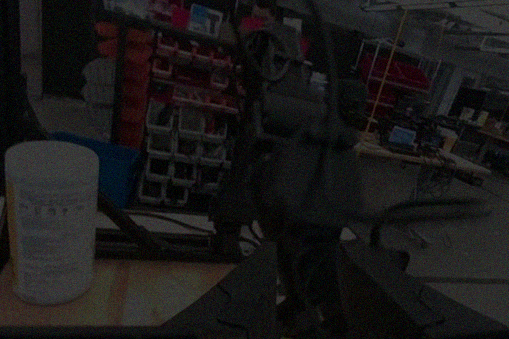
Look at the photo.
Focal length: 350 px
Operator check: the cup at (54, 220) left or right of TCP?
Left
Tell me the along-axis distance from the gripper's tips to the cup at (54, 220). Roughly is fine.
12 inches
